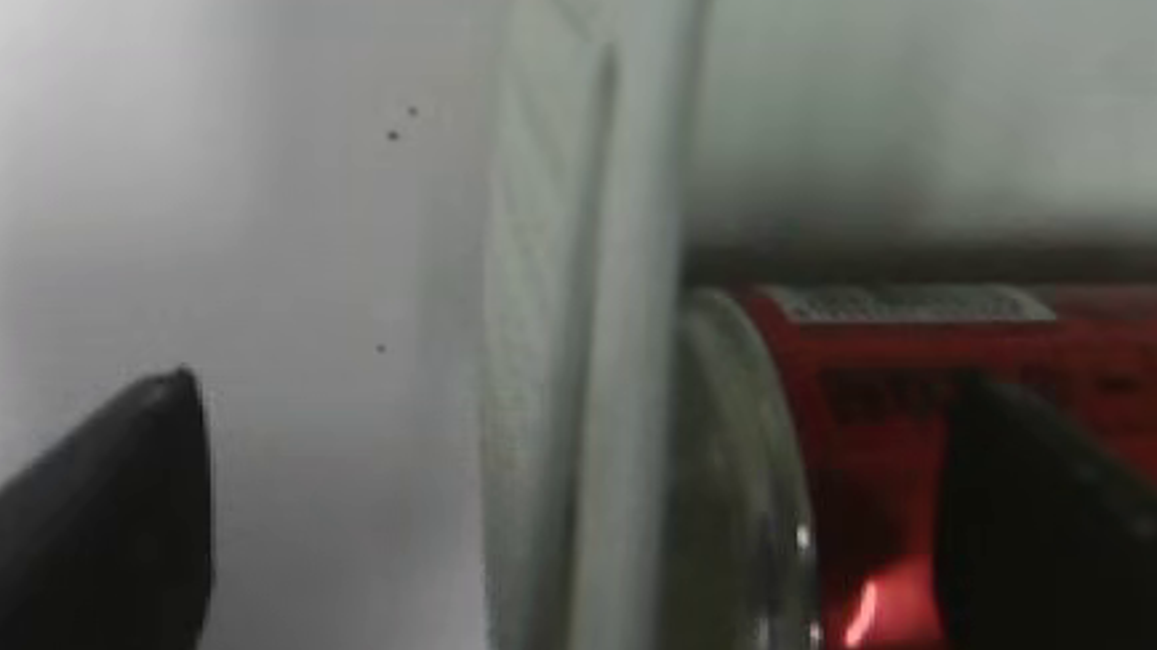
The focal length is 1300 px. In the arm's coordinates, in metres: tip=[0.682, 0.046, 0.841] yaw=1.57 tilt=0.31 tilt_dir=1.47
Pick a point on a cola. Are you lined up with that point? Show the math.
Cola: at (894, 408)
Going straight down, the gripper lands at: (434, 217)
Gap right in the image ≈ 0.032 m
Gap up in the image ≈ 0.003 m
Image right, in the arm's axes = (cos(yaw), sin(yaw)) = (cos(1.57), sin(1.57)) = (0.001, 1.000)
Image up, in the arm's axes = (-sin(yaw), cos(yaw)) = (-1.000, 0.001)
Move = gap right * image right + gap up * image up = 0.032 * (0.001, 1.000) + 0.003 * (-1.000, 0.001) = (-0.003, 0.032) m
New position = tip + move = (0.682, 0.046) + (-0.003, 0.032) = (0.679, 0.078) m
Length of the move = sqrt((-0.003)^2 + 0.032^2) = 0.032 m
Lined up (within 0.02 m)? 0.032 >= 0.02, so no
